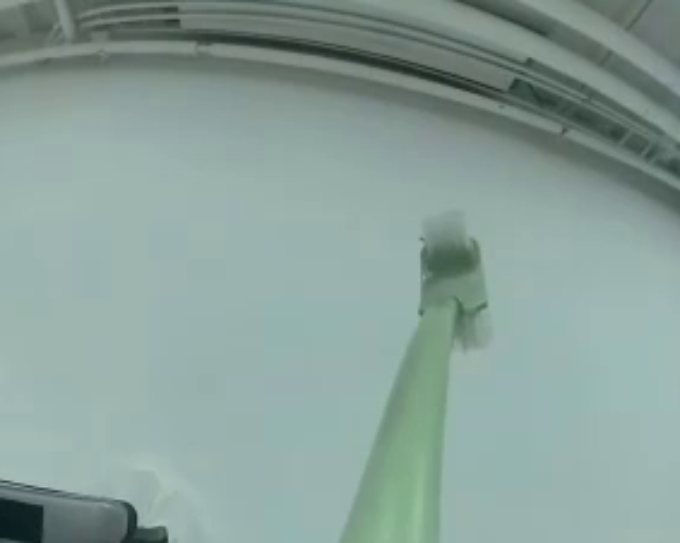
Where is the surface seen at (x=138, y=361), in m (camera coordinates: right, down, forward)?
(-0.458, 0.183, 0.754)

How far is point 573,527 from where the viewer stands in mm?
683

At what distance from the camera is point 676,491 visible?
76.3 cm

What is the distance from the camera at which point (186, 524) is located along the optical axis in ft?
1.881

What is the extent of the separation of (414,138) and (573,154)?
0.807 meters

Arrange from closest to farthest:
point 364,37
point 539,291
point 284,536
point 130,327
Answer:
point 284,536 < point 130,327 < point 539,291 < point 364,37

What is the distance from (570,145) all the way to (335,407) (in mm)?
1615

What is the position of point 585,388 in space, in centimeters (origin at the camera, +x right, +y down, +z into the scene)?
(74.2, 32.0, 91.0)

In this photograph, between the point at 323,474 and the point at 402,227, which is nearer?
the point at 323,474

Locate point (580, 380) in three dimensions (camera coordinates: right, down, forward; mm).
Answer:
(728, 300, 922)

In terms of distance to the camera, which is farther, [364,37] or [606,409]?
[364,37]

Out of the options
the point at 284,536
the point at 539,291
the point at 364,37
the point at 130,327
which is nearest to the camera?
the point at 284,536

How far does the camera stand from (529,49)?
1.164 m

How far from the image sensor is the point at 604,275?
1.166 metres

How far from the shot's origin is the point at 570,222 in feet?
4.161

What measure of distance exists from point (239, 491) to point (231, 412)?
0.170 meters

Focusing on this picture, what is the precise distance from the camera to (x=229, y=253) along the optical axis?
0.944 meters

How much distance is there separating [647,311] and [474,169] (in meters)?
0.866

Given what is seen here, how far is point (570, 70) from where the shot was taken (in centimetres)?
118.5

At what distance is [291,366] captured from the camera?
80.6cm

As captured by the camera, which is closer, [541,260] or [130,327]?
[130,327]

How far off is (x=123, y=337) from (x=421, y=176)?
999 mm

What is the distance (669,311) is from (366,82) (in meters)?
1.530
